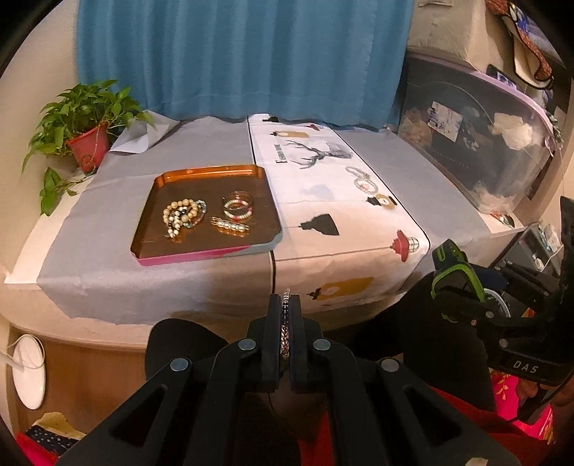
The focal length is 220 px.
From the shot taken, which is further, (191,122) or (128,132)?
(191,122)

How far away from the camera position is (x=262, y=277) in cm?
32.1

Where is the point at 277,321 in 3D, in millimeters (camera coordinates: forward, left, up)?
(96, 4, -35)

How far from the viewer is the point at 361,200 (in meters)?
0.446

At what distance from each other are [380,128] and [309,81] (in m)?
0.384

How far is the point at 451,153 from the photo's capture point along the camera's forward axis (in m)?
0.573

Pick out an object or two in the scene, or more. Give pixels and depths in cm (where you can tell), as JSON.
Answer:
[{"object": "pearl bracelet", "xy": [183, 215]}, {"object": "white printed runner", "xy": [323, 200], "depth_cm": 43.1}, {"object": "clear storage box", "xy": [473, 150]}, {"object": "silver chain bracelet", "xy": [285, 328]}, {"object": "beaded bracelet", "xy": [362, 179]}, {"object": "orange tray", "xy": [154, 200], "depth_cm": 39.1}]

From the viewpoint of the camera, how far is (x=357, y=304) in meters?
0.471

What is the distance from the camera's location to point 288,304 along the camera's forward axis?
0.111m

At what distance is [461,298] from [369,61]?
33.73 inches

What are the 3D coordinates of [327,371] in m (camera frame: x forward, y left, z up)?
(0.067, -0.014, -0.045)

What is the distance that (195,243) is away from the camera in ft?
1.078

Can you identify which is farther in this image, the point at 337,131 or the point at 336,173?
the point at 337,131

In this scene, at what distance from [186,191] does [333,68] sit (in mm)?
654

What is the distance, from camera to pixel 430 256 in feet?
1.316

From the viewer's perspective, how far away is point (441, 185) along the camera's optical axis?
568 millimetres

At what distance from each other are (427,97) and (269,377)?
0.974m
